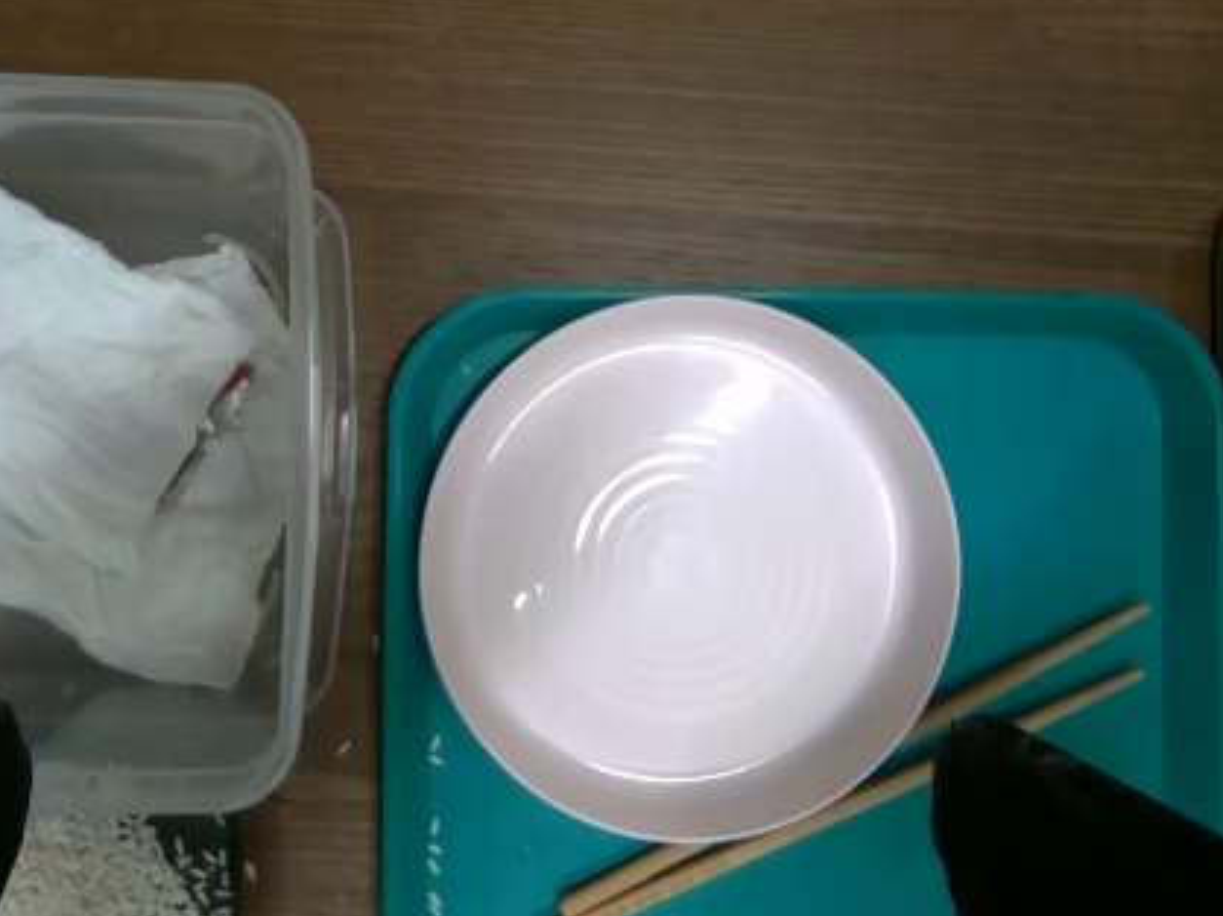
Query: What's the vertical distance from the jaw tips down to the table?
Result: ~9.8 inches
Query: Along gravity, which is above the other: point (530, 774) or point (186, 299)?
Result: point (186, 299)
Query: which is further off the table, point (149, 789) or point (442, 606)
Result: point (149, 789)
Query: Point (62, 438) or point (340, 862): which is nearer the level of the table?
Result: point (340, 862)
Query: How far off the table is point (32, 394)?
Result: ~1.9 inches
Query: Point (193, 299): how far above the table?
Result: ~1.6 inches
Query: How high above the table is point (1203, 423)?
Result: ~0.6 inches
